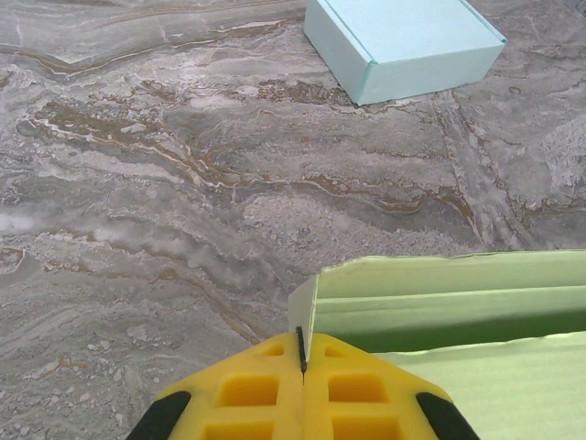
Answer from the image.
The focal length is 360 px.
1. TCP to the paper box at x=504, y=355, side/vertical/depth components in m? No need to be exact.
0.07 meters right / 0.03 meters down / 0.03 meters forward
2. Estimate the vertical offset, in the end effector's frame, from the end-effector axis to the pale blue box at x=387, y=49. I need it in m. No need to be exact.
0.07 meters up
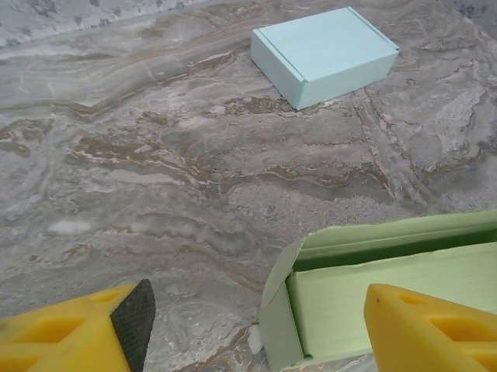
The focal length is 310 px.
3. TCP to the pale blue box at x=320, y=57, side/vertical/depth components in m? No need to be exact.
0.07 meters right / 0.06 meters up / 0.31 meters forward
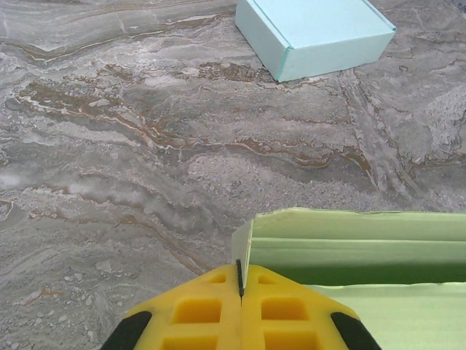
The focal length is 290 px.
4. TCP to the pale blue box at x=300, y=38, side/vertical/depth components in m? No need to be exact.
0.06 meters right / 0.07 meters up / 0.24 meters forward
